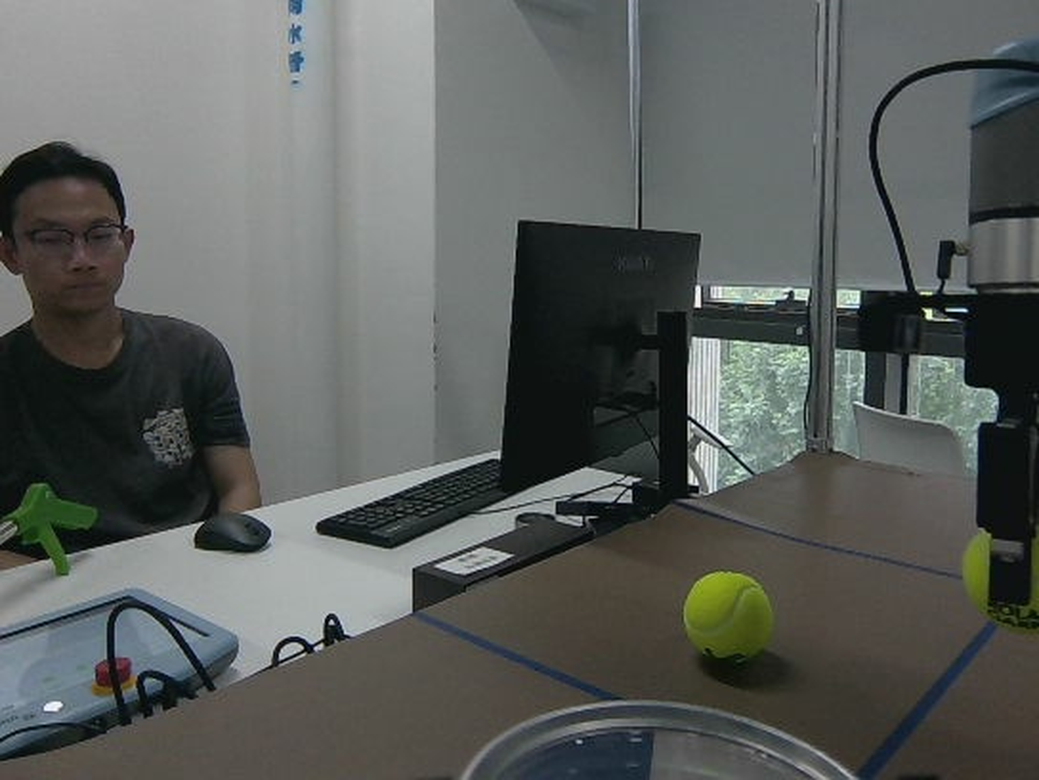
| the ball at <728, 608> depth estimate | 66.2 cm |
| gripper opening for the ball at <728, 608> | 6.7 cm |
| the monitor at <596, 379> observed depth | 118.2 cm |
